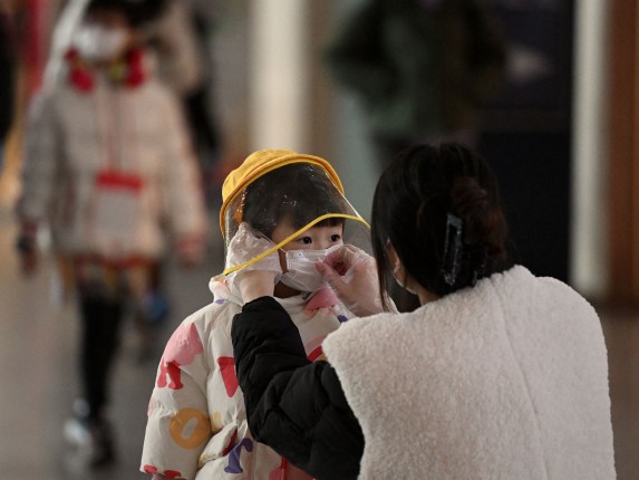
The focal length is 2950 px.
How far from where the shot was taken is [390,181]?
163 inches

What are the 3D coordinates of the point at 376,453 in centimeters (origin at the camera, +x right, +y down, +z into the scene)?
(8, 29, 405)

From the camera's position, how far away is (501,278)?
4160 mm

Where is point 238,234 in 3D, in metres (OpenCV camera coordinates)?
(-0.13, -0.01, 4.69)

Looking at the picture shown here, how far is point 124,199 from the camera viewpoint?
955cm

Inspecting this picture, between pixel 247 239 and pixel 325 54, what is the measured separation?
917cm

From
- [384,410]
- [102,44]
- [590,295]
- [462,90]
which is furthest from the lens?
[590,295]

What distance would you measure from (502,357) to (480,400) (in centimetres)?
8

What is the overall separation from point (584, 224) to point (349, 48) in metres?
2.75

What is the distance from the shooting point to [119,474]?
9.25 metres

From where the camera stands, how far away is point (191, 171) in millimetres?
10122

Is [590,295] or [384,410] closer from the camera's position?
[384,410]

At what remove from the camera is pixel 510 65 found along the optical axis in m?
15.3

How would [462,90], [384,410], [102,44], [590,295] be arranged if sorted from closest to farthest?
[384,410] → [102,44] → [462,90] → [590,295]

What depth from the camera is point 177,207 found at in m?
9.90

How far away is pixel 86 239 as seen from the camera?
9505 mm

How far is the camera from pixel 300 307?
187 inches

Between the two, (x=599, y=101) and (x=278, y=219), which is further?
(x=599, y=101)

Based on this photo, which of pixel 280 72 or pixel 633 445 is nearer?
pixel 633 445

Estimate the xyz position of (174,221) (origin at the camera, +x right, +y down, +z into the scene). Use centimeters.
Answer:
(-49, -6, 992)

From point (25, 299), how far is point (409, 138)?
3.95m

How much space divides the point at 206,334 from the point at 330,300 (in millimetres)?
209

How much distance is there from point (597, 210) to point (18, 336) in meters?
3.25
